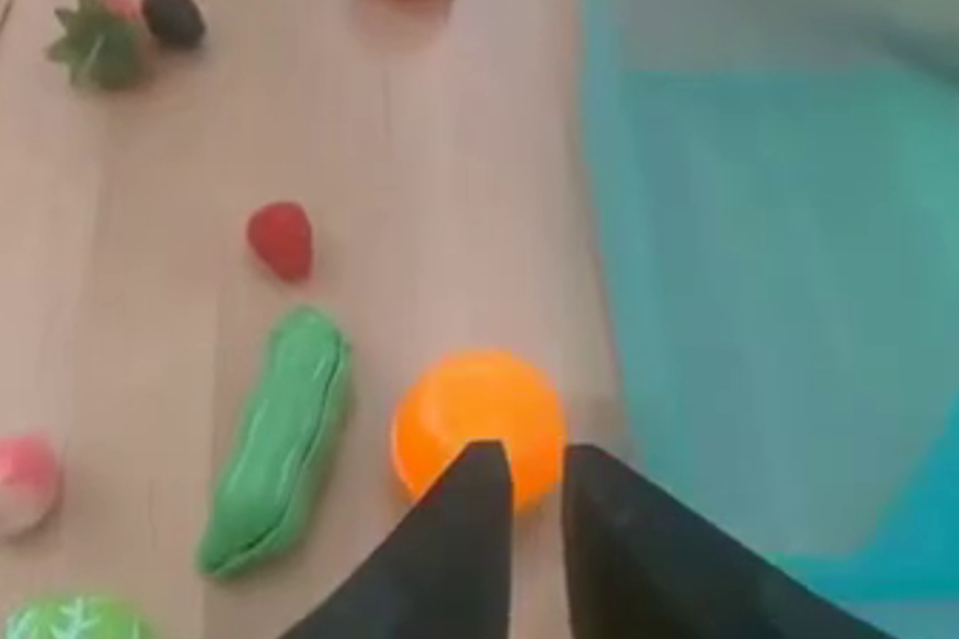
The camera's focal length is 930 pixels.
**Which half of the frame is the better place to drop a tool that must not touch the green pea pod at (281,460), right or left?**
right

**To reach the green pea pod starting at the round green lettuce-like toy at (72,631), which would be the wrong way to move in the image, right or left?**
left

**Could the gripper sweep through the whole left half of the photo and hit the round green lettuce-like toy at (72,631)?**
yes

